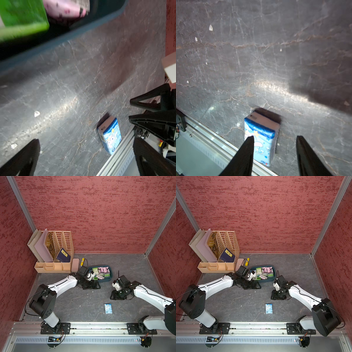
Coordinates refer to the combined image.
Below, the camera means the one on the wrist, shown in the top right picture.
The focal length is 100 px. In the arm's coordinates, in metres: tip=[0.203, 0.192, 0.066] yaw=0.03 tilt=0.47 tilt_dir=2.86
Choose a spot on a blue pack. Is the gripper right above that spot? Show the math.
Blue pack: pixel (260, 133)
Spot straight below the gripper: (291, 111)
Offset right in the picture ≈ -0.036 m
Offset up in the picture ≈ -0.030 m
Picture right, in the arm's axes = (cos(yaw), sin(yaw)) = (cos(0.03), sin(0.03)) = (1.000, 0.030)
Picture up, in the arm's axes = (-sin(yaw), cos(yaw)) = (-0.030, 1.000)
Move = offset right × picture right + offset up × picture up = -0.036 × (1.000, 0.030) + (-0.030) × (-0.030, 1.000) = (-0.035, -0.031) m
New position = tip + move = (0.203, 0.192) + (-0.035, -0.031) = (0.168, 0.161) m
Length of the move = √((-0.035)² + (-0.031)²) = 0.047 m
Lined up (within 0.02 m)? 0.047 ≥ 0.02, so no
